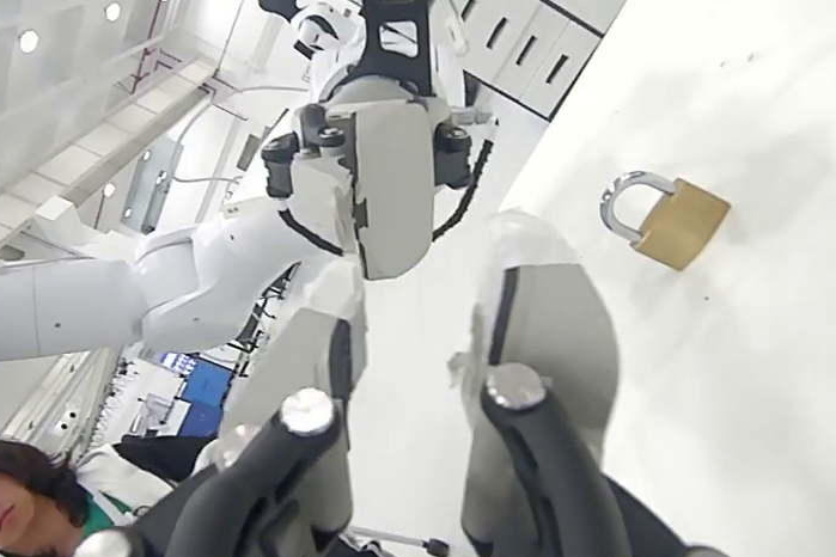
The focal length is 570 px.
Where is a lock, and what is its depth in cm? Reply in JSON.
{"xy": [671, 219], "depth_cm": 30.3}
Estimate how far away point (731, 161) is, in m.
0.310
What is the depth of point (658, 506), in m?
0.270
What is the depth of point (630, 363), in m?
0.329
